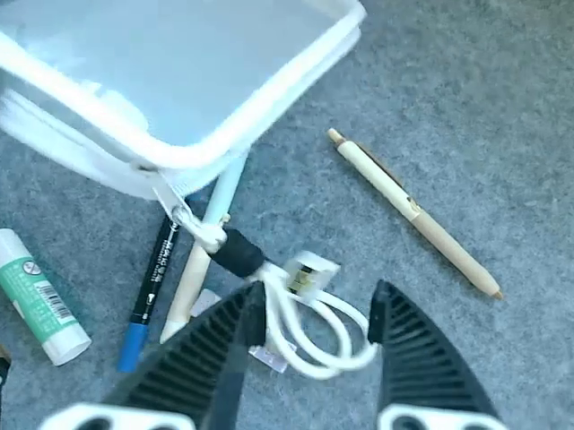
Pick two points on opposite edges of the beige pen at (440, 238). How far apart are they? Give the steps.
True size: about 14.4 cm
Endpoints: (329, 129), (501, 298)
Size in the image = sqrt((501 - 329)^2 + (298 - 129)^2) = 241 px
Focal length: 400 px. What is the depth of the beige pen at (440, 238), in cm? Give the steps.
Distance from the camera = focal length * true size / size in the image = 400 * 14.4 / 241 = 23.9 cm
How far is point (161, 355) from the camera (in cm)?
9.2
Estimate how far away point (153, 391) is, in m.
0.082
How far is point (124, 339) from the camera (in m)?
0.218
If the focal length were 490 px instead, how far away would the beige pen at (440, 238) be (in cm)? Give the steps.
Distance from the camera = focal length * true size / size in the image = 490 * 14.4 / 241 = 29.3 cm
